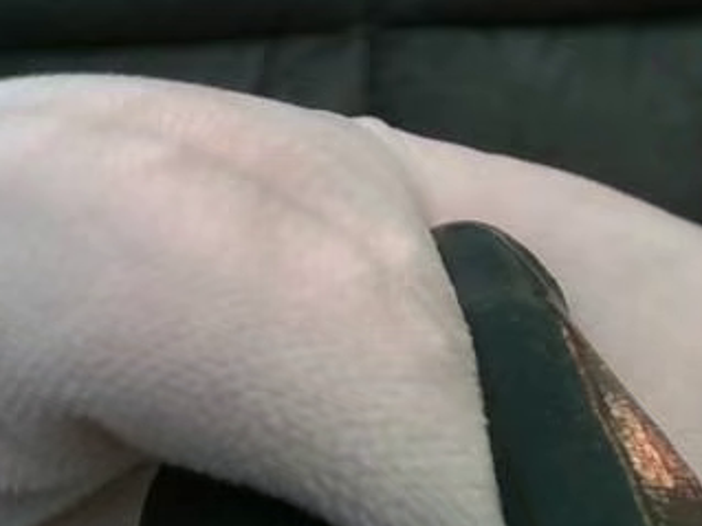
What's the camera depth reading for point (524, 234) (inches)? A rough figure will do. Leave out the unit.
Answer: 4
Could you estimate how far point (16, 243) is from the camera (inches)? A rough figure will do. Leave out the unit.
Answer: 2
distance camera point (423, 406)
[inches] A rough figure will do. Leave out the unit.
Answer: 2
How far is it from point (524, 234) over to point (452, 342) (inches)? A rough figure will do. Leave out the unit.
Answer: 2
checking depth order, point (566, 183) or point (452, 342) nearer the camera?
Answer: point (452, 342)
